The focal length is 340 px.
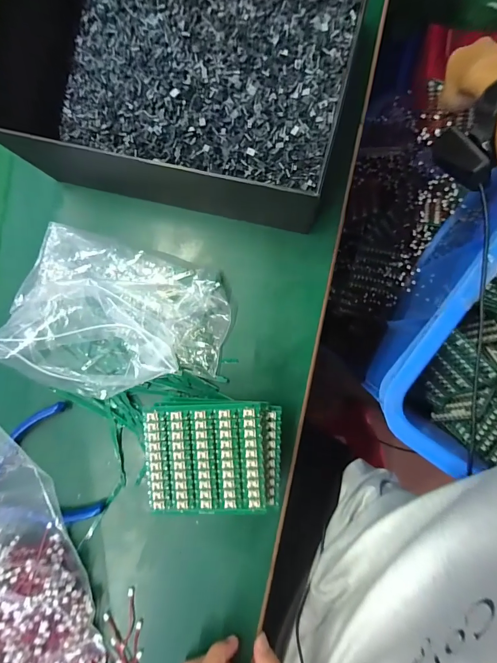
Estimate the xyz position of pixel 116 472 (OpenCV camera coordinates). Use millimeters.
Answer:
(-121, 130, 313)

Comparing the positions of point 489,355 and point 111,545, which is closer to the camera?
point 111,545

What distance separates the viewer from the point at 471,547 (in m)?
0.223

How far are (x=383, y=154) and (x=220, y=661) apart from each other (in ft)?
2.469

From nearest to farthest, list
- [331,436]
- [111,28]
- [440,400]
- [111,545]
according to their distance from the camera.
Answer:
[111,28]
[111,545]
[440,400]
[331,436]

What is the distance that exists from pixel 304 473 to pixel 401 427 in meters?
0.586

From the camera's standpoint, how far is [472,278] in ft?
1.021

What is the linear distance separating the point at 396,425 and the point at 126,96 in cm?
35.9

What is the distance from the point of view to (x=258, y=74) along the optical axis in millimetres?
256

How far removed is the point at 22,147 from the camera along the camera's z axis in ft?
0.861

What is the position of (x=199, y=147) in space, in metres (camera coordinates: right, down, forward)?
(-0.037, -0.139, 0.257)

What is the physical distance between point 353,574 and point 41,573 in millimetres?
324

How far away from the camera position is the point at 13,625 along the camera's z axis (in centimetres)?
27.8

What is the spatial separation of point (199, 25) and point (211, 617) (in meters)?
0.492

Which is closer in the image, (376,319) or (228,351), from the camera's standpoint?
(228,351)

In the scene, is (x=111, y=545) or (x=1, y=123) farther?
(x=111, y=545)

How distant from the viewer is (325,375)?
32.83 inches

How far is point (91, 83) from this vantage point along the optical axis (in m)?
0.269

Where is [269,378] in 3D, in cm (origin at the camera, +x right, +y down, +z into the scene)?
(1.8, 4.1, 29.3)

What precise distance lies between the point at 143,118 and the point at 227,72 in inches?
2.82

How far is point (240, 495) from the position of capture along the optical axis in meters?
0.251

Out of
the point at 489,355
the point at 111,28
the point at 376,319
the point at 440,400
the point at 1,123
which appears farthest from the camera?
the point at 376,319

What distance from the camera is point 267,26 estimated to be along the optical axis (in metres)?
0.254
